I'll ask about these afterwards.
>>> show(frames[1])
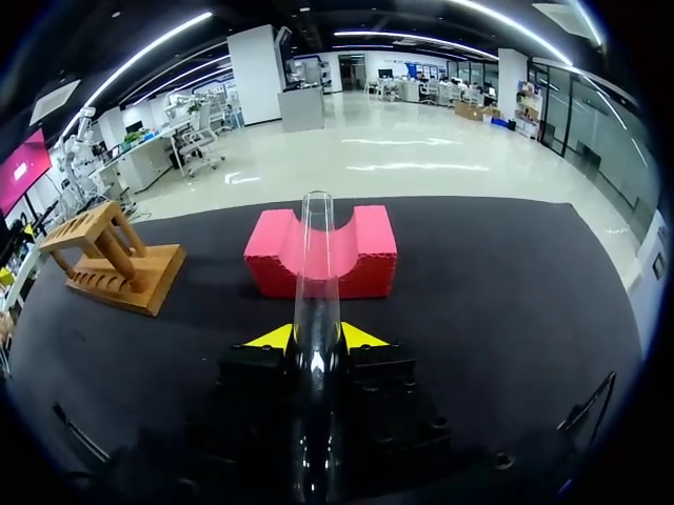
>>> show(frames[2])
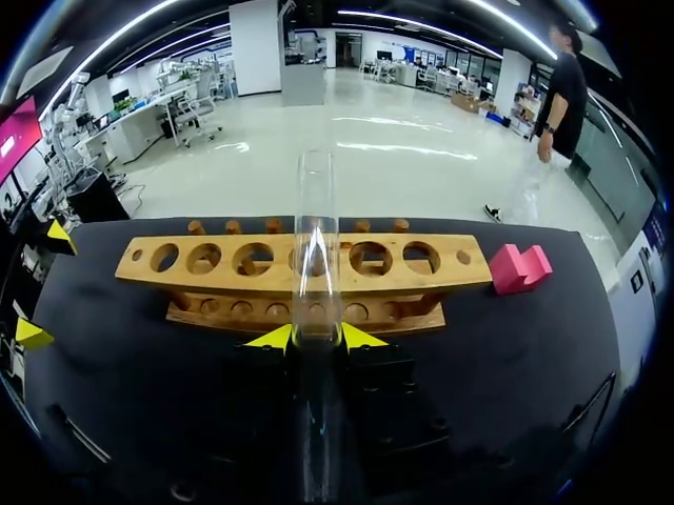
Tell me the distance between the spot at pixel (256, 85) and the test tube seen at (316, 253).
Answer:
494.4 centimeters
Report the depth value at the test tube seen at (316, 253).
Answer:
9.3 centimeters
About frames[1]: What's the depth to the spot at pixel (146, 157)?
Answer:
252.0 centimeters
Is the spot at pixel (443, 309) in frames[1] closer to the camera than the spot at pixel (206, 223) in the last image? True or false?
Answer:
True
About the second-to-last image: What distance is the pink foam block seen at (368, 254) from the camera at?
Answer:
10.8 centimeters
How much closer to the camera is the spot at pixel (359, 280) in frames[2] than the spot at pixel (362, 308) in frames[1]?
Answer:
2.4 centimeters
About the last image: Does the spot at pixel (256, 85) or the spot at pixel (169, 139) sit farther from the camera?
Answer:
The spot at pixel (256, 85)
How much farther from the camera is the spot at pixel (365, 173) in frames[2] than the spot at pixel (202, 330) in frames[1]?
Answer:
166.6 centimeters
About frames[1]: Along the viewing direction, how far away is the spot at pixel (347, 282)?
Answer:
12.1 centimeters
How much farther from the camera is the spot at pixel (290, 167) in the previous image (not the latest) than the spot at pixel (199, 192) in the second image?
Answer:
65.6 centimeters
